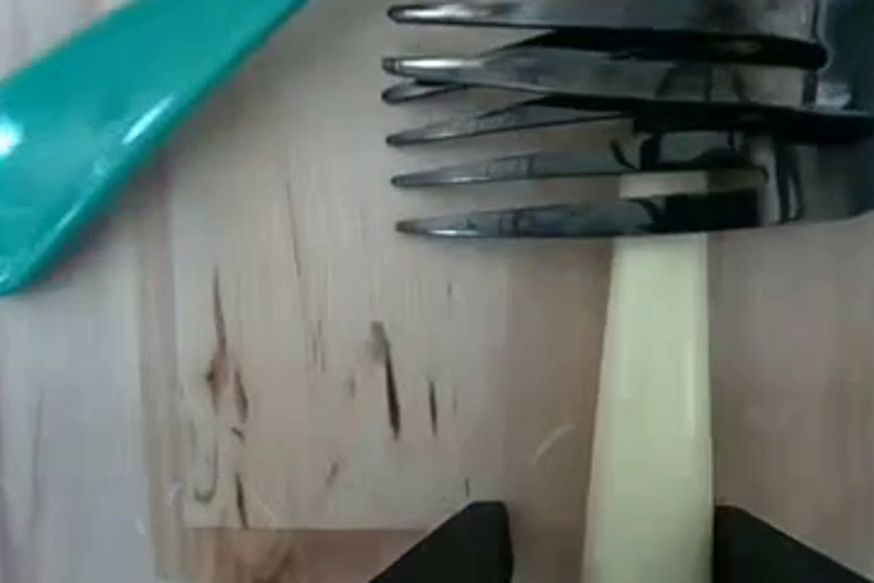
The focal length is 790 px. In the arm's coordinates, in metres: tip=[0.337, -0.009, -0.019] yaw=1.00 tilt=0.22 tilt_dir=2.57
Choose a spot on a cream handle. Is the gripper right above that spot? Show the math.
Cream handle: at (647, 457)
Spot straight below the gripper: (608, 540)
Offset right in the picture ~ 0.003 m
Offset up in the picture ~ 0.015 m
Picture right, in the arm's axes = (cos(yaw), sin(yaw)) = (cos(1.00), sin(1.00)) = (0.540, 0.841)
Picture up, in the arm's axes = (-sin(yaw), cos(yaw)) = (-0.841, 0.540)
Move = offset right * picture right + offset up * picture up = 0.003 * (0.540, 0.841) + 0.015 * (-0.841, 0.540) = (-0.011, 0.011) m
Target = tip + move = (0.337, -0.009) + (-0.011, 0.011) = (0.326, 0.002) m
Distance to move = sqrt((-0.011)**2 + 0.011**2) = 0.016 m
Lined up (within 0.02 m)? 0.016 < 0.02, so yes
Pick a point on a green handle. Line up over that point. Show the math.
Green handle: at (76, 129)
Spot straight below the gripper: (608, 540)
Offset right in the picture ~ -0.062 m
Offset up in the picture ~ 0.052 m
Picture right, in the arm's axes = (cos(yaw), sin(yaw)) = (cos(1.00), sin(1.00)) = (0.540, 0.841)
Picture up, in the arm's axes = (-sin(yaw), cos(yaw)) = (-0.841, 0.540)
Move = offset right * picture right + offset up * picture up = -0.062 * (0.540, 0.841) + 0.052 * (-0.841, 0.540) = (-0.077, -0.024) m
Target = tip + move = (0.337, -0.009) + (-0.077, -0.024) = (0.260, -0.033) m
Distance to move = sqrt((-0.077)**2 + (-0.024)**2) = 0.081 m
Lined up to begin with (within 0.02 m)? 0.081 >= 0.02, so no
